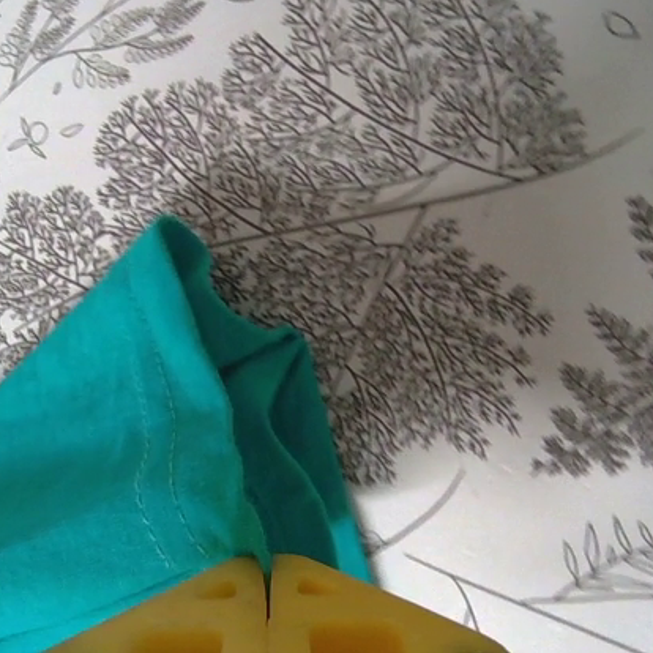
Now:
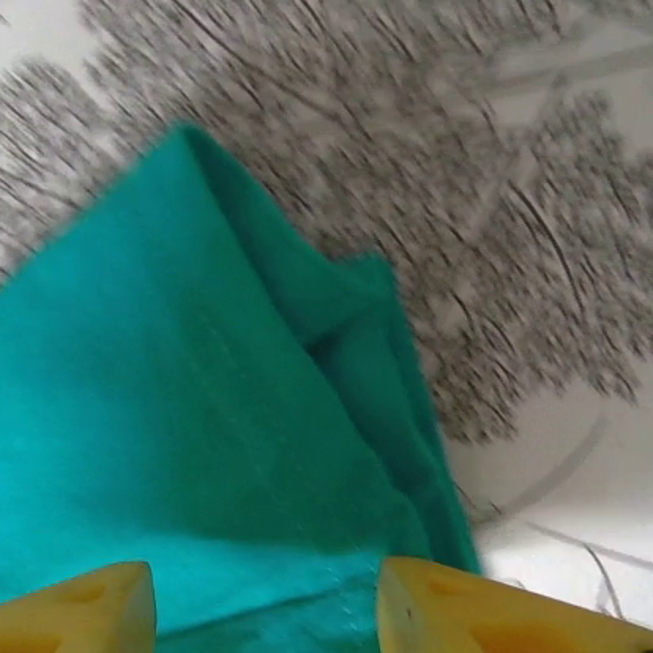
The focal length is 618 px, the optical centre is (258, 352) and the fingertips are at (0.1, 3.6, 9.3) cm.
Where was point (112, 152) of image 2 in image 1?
[111, 251]
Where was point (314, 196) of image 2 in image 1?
[247, 288]
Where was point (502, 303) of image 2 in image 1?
[382, 374]
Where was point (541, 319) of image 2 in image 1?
[412, 388]
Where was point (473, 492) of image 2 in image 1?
[365, 526]
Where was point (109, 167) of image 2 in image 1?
[107, 262]
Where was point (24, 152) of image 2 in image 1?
[55, 251]
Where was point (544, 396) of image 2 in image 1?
[415, 449]
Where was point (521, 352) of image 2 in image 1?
[397, 413]
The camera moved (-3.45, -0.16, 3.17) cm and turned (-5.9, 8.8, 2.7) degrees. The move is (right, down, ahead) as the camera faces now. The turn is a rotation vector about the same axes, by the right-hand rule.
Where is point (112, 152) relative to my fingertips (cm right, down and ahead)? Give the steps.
Match in image 1: (111, 251)
Lens distortion: small
With the camera's turn undone = (111, 251) rotated by (5.9, -8.8, -2.7) degrees = (-5, 187)
Disparity in x = -5 - 112 = -117 px
Pixels from centre = -5 - 258 = -263 px
Depth = (focal length * move right - pixels from centre * move ahead) / disparity = (618 * (-3.45) - (-263) * 3.17) / (-117) = (-2132.1 - (-833.71)) / (-117) = -1298.39 / (-117) = 11.1 cm
Right of the camera = (x - centre x) * depth / focal length = (112 - 258) * 11.1 / 618 = -2.6 cm
Down from the camera = (y - centre y) * depth / focal length = (152 - 352) * 11.1 / 618 = -3.6 cm
From the fingertips = (right, down, depth) - fingertips = (-2.6, -3.6, 11.1) - (0.1, 3.6, 9.3) = (-2.7, -7.2, 1.8) cm
Would the fingertips close on that exact spot? no
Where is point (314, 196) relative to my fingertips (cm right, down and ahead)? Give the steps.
Match in image 1: (247, 288)
Lens distortion: small
With the camera's turn undone = (247, 288) rotated by (5.9, -8.8, -2.7) degrees = (145, 224)
Disparity in x = 145 - 314 = -169 px
Pixels from centre = 145 - 258 = -113 px
Depth = (focal length * move right - pixels from centre * move ahead) / disparity = (618 * (-3.45) - (-113) * 3.17) / (-169) = (-2132.1 - (-358.21)) / (-169) = -1773.89 / (-169) = 10.5 cm
Right of the camera = (x - centre x) * depth / focal length = (314 - 258) * 10.5 / 618 = 1.0 cm
Down from the camera = (y - centre y) * depth / focal length = (196 - 352) * 10.5 / 618 = -2.7 cm
From the fingertips = (right, down, depth) - fingertips = (1.0, -2.7, 10.5) - (0.1, 3.6, 9.3) = (0.9, -6.3, 1.2) cm
Would the fingertips close on that exact spot? no
